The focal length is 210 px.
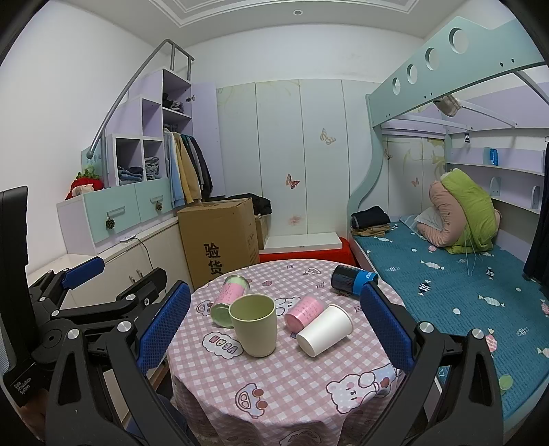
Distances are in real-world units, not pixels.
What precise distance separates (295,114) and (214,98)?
2.480 feet

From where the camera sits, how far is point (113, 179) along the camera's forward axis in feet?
2.866

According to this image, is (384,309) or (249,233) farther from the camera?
(249,233)

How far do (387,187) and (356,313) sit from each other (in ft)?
5.557

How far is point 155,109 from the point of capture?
1237mm

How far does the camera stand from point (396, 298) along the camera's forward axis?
0.436 metres

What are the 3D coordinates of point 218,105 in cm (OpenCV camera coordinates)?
(-51.6, -110.5, 173.1)

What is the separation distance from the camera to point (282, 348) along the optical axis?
352 millimetres

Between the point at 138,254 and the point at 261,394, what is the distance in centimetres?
94.8

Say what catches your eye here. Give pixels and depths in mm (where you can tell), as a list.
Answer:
- pink cup (305,312): 379 mm
- white paper cup (324,330): 322 mm
- blue band (364,281)
- bunk bed (446,274): 877 mm
- cardboard box (219,240): 1279 mm

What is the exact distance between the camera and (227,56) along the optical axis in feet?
5.178

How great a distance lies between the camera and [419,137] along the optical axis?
1578 mm

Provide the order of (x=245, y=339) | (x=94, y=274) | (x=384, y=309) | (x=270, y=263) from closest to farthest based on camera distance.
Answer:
(x=384, y=309)
(x=94, y=274)
(x=245, y=339)
(x=270, y=263)

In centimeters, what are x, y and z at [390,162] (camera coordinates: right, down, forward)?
(108.7, -56.4, 169.6)

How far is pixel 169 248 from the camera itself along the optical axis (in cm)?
119.5

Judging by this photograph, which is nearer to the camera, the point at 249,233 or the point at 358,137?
the point at 249,233

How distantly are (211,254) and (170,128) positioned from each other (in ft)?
4.003

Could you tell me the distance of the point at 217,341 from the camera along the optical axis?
0.377m
